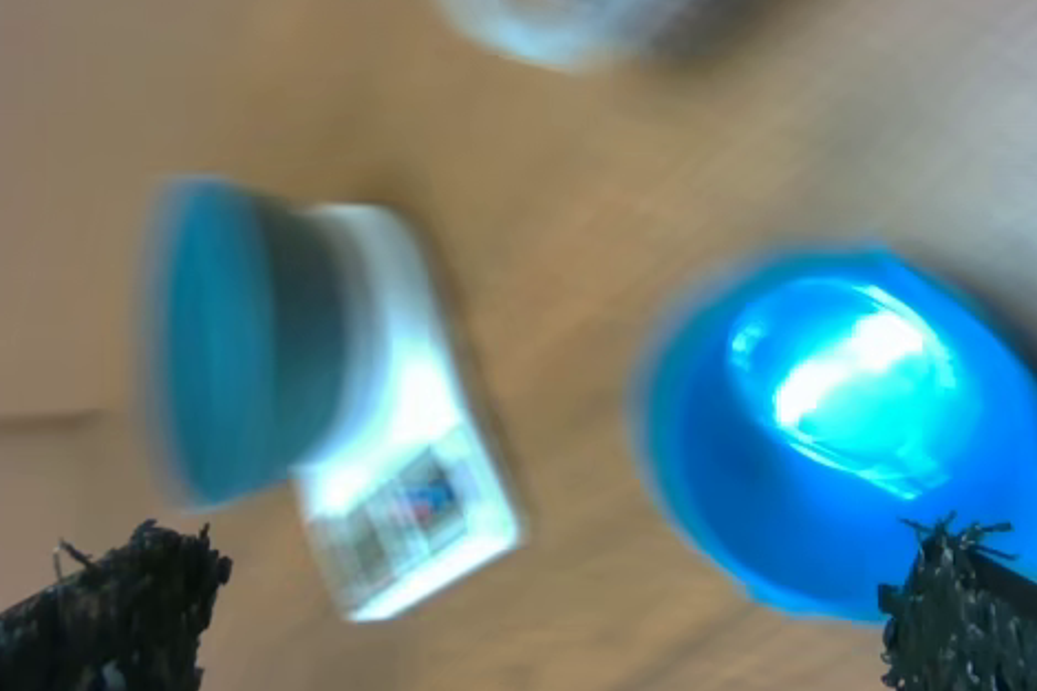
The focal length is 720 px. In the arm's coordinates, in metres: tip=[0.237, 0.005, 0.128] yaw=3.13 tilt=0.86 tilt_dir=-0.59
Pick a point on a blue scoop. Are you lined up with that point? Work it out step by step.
Blue scoop: at (850, 413)
Where the gripper would land, going straight down: (916, 441)
Offset right in the picture ~ -0.018 m
Offset up in the picture ~ 0.005 m
Picture right, in the arm's axes = (cos(yaw), sin(yaw)) = (cos(3.13), sin(3.13)) = (-1.000, 0.012)
Picture up, in the arm's axes = (-sin(yaw), cos(yaw)) = (-0.012, -1.000)
Move = offset right * picture right + offset up * picture up = -0.018 * (-1.000, 0.012) + 0.005 * (-0.012, -1.000) = (0.018, -0.005) m
Goal = tip + move = (0.237, 0.005) + (0.018, -0.005) = (0.255, 0.000) m
Distance to move = sqrt(0.018**2 + (-0.005)**2) = 0.019 m
Lined up (within 0.02 m)? 0.019 < 0.02, so yes
